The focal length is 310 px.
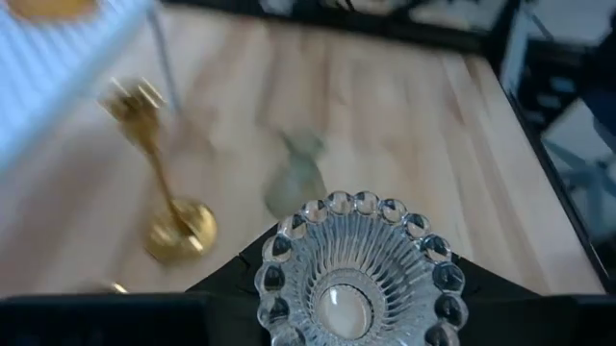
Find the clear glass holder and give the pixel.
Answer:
(359,272)

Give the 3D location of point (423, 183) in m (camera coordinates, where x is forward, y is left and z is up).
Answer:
(0.382, -0.138, -0.009)

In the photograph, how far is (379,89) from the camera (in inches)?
19.24

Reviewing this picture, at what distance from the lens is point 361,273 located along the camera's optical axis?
0.284 ft

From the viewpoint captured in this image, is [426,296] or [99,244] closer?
[426,296]

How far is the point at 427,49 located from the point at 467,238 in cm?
39.5

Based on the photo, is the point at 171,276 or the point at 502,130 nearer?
the point at 171,276

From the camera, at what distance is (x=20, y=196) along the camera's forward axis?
303mm

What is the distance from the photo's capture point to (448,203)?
368mm

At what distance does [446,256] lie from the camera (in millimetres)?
75

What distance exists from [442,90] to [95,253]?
1.689 feet

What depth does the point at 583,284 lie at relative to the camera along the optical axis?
1.068ft

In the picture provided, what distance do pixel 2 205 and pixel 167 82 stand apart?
23.2cm

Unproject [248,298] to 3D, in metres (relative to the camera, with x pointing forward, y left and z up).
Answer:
(0.056, 0.011, -0.022)

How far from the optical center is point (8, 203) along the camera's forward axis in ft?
0.975

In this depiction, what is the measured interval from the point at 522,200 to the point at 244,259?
1.374 ft

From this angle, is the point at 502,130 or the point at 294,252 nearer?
the point at 294,252

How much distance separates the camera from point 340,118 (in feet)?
1.429
